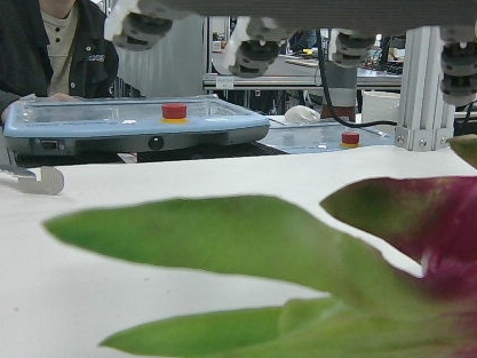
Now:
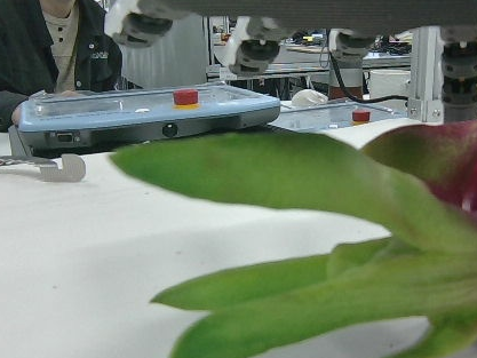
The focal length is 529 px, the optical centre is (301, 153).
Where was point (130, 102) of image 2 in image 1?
[120, 111]
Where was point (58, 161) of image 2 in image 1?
[37, 173]
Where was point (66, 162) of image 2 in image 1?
[45, 175]
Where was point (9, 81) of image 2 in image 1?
[2, 79]
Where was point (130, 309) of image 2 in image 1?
[89, 339]
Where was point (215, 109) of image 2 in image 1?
[203, 124]
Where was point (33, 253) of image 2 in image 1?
[0, 271]
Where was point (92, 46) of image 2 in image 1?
[88, 48]
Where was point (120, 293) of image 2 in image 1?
[81, 320]
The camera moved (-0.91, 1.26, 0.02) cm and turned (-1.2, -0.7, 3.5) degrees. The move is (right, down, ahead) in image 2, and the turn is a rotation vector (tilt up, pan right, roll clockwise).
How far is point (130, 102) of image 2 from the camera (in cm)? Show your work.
In image 1: (120, 111)
Lens distortion: small
With the camera's turn undone = (120, 111) rotated by (1.2, 0.7, -3.5) degrees = (124, 111)
Parallax in y = 111 − 102 = 9 px, too small to triangulate
Estimated depth ≈ 68.8 cm
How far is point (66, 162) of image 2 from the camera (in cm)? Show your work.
In image 1: (45, 175)
Lens distortion: small
With the camera's turn undone = (45, 175) rotated by (1.2, 0.7, -3.5) degrees = (55, 179)
Parallax in y = 179 − 162 = 17 px
Pixels from centre = 179 − 153 = 26 px
Depth = (focal length × move down − pixels from centre × move ahead) / parallax = (529 × 1.26 − 26 × 0.02) / 17 = (666.54 − 0.52) / 17 = 666.02 / 17 = 39.2 cm
